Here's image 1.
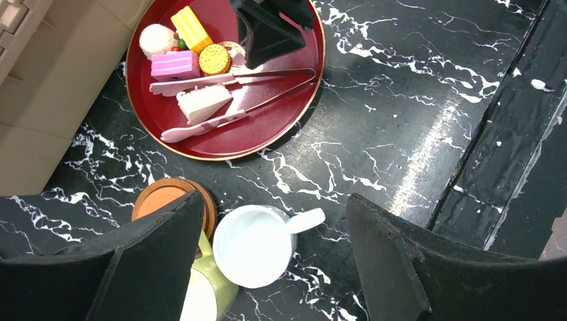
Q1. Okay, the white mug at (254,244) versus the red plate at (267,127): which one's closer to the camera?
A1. white mug

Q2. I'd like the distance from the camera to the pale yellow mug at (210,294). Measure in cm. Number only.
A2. 28.7

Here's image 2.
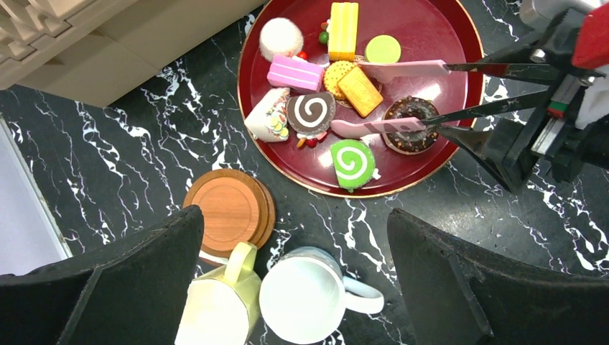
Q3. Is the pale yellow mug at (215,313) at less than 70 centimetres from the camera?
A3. Yes

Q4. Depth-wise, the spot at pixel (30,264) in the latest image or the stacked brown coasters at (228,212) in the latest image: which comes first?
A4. stacked brown coasters at (228,212) in the latest image

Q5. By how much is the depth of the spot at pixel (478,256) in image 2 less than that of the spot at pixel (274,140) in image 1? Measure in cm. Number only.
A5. 29.7

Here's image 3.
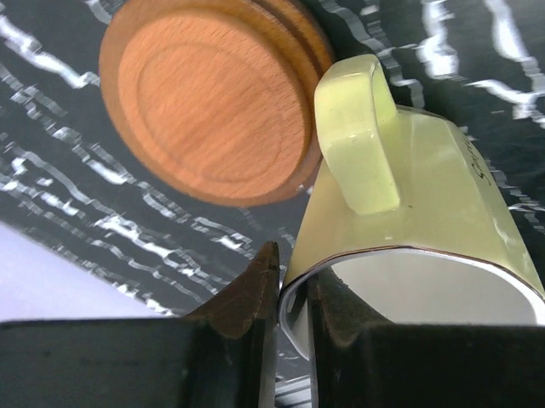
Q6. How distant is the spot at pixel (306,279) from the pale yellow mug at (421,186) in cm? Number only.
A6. 4.8

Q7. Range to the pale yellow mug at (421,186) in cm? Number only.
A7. 11.7

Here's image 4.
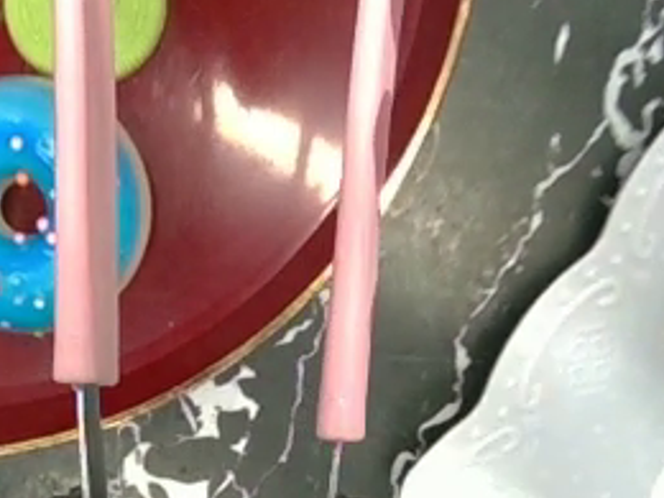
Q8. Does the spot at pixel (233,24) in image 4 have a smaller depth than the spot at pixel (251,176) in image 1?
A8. Yes

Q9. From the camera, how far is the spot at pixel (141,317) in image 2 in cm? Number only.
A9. 9.1

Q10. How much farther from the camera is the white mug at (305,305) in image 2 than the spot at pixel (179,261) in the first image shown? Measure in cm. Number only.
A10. 21.6

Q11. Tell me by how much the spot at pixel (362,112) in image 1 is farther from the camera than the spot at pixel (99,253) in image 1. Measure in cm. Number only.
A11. 32.5

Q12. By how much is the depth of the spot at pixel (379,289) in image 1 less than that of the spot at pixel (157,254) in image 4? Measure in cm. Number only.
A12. 21.5

